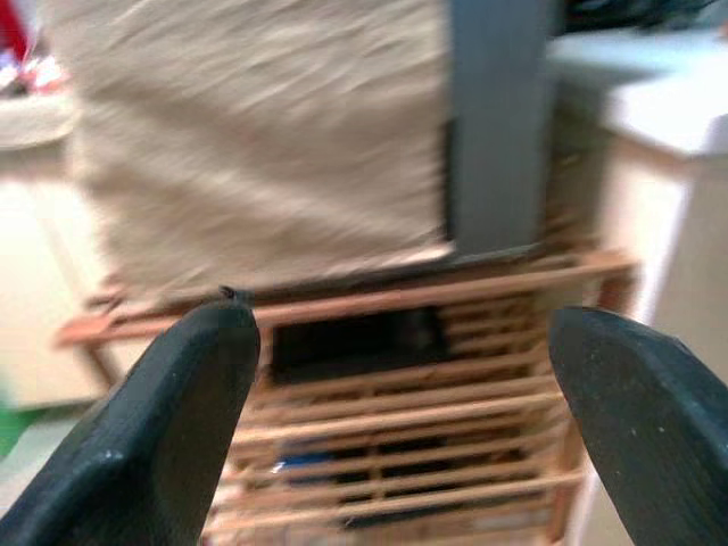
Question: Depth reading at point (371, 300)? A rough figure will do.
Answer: Roughly 19 in.

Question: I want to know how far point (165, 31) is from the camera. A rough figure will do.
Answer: 13 in, roughly.

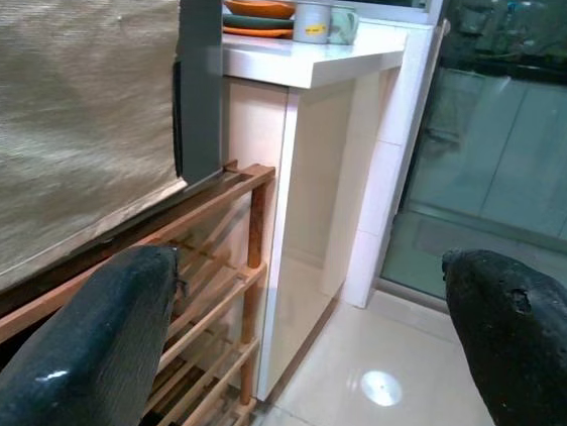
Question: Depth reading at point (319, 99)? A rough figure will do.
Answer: Roughly 26 in.

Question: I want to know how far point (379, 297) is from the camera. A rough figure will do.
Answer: 54 in, roughly.

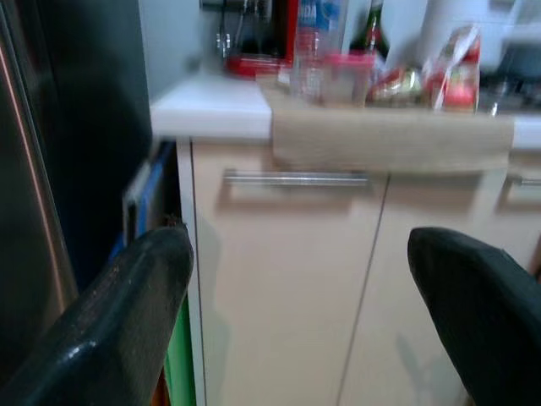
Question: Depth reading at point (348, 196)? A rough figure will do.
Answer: Roughly 20 in.

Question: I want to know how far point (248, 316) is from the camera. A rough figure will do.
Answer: 24 in, roughly.

